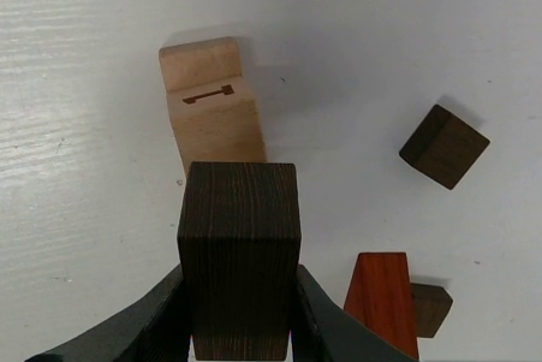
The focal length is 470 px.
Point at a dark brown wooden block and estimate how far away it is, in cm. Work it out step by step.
Pixel: (239, 235)
Opposite edges: (182, 261), (297, 261)
Apparent size = 297 - 182 = 115 px
True size ≈ 2.8 cm
Depth = focal length * true size / apparent size = 470 * 2.8 / 115 = 11.4 cm
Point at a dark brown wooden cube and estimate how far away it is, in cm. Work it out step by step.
Pixel: (432, 300)
Opposite edges: (432, 285), (432, 337)
Apparent size = 337 - 285 = 52 px
True size ≈ 3.2 cm
Depth = focal length * true size / apparent size = 470 * 3.2 / 52 = 28.9 cm
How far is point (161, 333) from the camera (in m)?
0.10
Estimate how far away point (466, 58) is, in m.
0.21
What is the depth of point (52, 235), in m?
0.22
